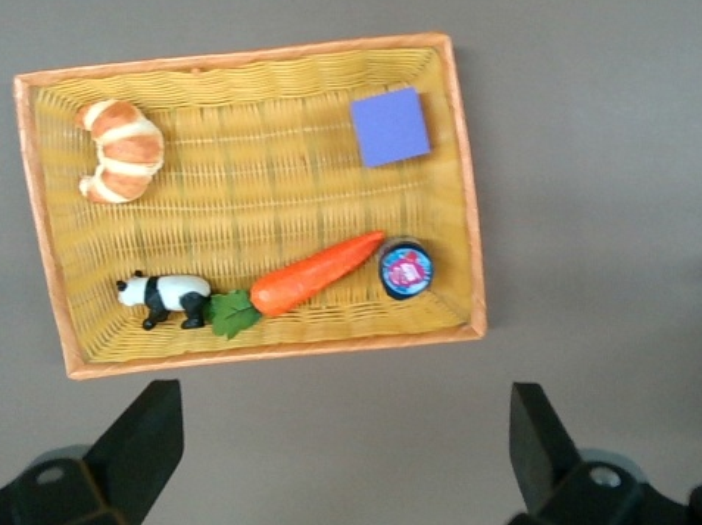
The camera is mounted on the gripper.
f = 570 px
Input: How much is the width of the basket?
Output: ~0.279 meters
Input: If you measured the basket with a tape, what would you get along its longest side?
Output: ~0.400 meters
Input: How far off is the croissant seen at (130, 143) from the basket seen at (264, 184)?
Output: ~0.130 meters
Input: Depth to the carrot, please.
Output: ~0.549 meters
